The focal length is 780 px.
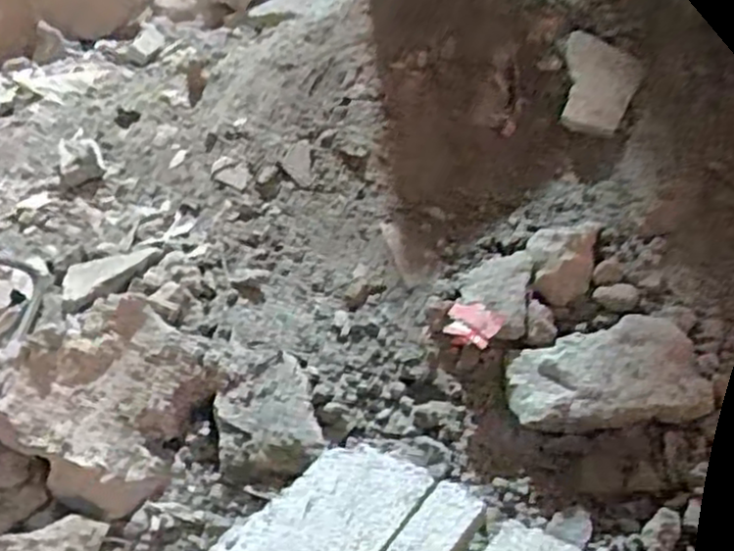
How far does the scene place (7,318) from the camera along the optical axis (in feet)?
2.51

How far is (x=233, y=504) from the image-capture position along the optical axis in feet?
1.97

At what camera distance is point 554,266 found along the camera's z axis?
0.66m

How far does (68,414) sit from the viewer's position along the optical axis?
59.8 cm

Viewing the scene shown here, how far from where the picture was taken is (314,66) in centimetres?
90.3

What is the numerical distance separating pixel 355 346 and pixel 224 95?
16.99 inches

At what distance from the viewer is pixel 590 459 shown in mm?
594

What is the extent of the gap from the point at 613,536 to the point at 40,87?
0.96 m

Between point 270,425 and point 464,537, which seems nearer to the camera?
point 464,537

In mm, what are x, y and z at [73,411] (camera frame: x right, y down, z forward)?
(-226, 105, 602)

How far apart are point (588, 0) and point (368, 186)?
0.961 ft

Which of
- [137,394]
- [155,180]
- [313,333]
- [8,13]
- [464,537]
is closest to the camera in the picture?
[464,537]

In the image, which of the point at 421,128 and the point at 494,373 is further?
the point at 421,128

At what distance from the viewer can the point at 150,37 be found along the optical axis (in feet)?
4.29

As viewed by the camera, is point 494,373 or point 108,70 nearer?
point 494,373

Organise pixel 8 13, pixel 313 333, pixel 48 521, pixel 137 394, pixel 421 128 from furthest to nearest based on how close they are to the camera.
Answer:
1. pixel 8 13
2. pixel 421 128
3. pixel 313 333
4. pixel 137 394
5. pixel 48 521

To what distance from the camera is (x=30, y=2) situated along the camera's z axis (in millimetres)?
1243

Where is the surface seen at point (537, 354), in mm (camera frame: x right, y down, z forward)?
(137, 63, 627)

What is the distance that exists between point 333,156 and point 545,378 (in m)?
0.34

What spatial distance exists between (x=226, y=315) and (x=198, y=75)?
462mm

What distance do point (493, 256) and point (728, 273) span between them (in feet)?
0.64

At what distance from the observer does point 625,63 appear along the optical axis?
30.12 inches

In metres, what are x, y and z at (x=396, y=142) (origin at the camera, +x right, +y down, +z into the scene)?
(0.030, -0.137, 0.804)
